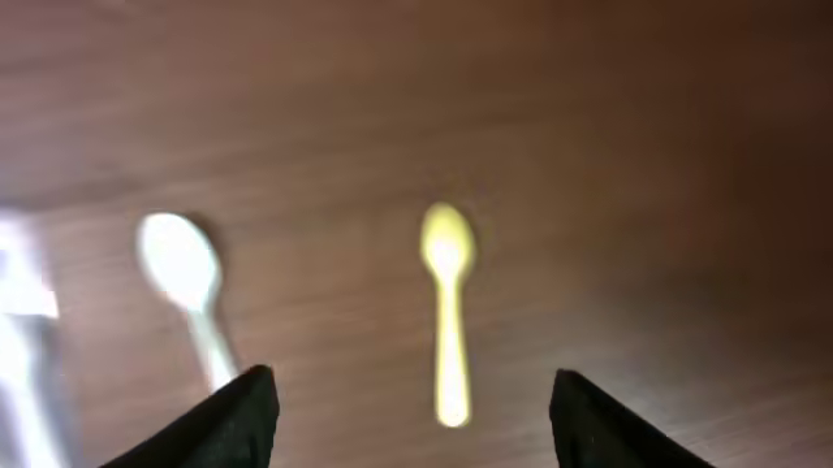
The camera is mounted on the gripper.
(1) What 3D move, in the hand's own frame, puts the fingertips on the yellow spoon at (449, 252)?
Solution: Right 25 mm / down 67 mm / forward 195 mm.
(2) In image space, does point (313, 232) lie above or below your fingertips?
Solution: Above.
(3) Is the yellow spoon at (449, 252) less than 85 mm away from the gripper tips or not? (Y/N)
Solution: N.
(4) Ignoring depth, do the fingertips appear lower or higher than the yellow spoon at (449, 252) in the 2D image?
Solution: Lower.
